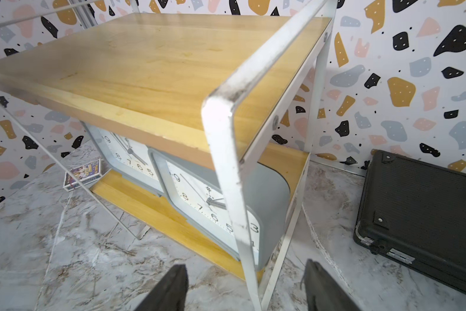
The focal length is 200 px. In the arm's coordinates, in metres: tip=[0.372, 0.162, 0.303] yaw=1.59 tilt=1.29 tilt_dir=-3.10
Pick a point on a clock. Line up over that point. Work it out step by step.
Clock: pixel (192, 191)
Going straight down, the gripper lands: below the picture
Gap right in the picture ~ -0.066 m
Gap up in the picture ~ 0.103 m
Picture right, in the arm's axes = (cos(yaw), sin(yaw)) = (cos(1.59), sin(1.59)) = (-0.019, 1.000)
Picture up, in the arm's axes = (-sin(yaw), cos(yaw)) = (-1.000, -0.019)
Move = gap right * picture right + gap up * picture up = -0.066 * (-0.019, 1.000) + 0.103 * (-1.000, -0.019) = (-0.102, -0.068) m
New position = tip + move = (0.372, 0.162) + (-0.102, -0.068) = (0.270, 0.094) m
Distance to move = sqrt((-0.102)**2 + (-0.068)**2) = 0.123 m
Lined up to begin with (within 0.02 m)? 0.123 >= 0.02, so no
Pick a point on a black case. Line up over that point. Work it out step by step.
Black case: pixel (445, 221)
Going straight down, the gripper lands: below the picture
Gap right in the picture ~ 0.318 m
Gap up in the picture ~ 0.143 m
Picture right, in the arm's axes = (cos(yaw), sin(yaw)) = (cos(1.59), sin(1.59)) = (-0.019, 1.000)
Picture up, in the arm's axes = (-sin(yaw), cos(yaw)) = (-1.000, -0.019)
Move = gap right * picture right + gap up * picture up = 0.318 * (-0.019, 1.000) + 0.143 * (-1.000, -0.019) = (-0.149, 0.315) m
New position = tip + move = (0.372, 0.162) + (-0.149, 0.315) = (0.223, 0.477) m
Distance to move = sqrt((-0.149)**2 + 0.315**2) = 0.348 m
Lined up to begin with (within 0.02 m)? 0.348 >= 0.02, so no
